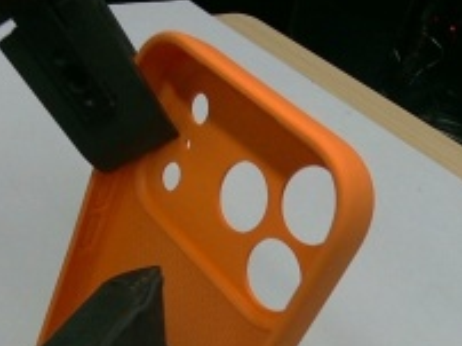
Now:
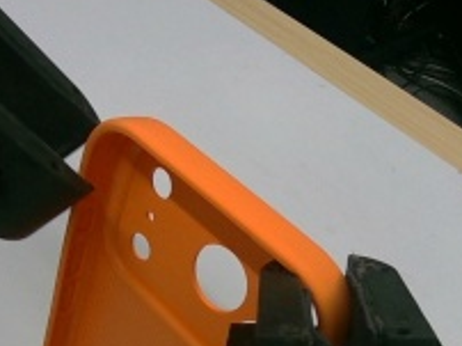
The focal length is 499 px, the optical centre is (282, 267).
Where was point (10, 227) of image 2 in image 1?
moved
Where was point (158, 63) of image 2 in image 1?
hidden
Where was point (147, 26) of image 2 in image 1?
hidden
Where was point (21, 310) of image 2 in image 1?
hidden
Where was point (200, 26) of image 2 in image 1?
[232, 55]
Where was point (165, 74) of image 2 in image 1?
hidden
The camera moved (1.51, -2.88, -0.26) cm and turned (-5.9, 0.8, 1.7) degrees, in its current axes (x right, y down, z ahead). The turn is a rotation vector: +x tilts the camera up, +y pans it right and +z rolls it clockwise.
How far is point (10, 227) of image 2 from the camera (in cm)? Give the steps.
Match in image 1: it moved, so can't triangulate
Estimated depth: about 11.1 cm
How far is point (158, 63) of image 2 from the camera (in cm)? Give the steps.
Match in image 1: hidden, so can't triangulate
Estimated depth: about 41.1 cm
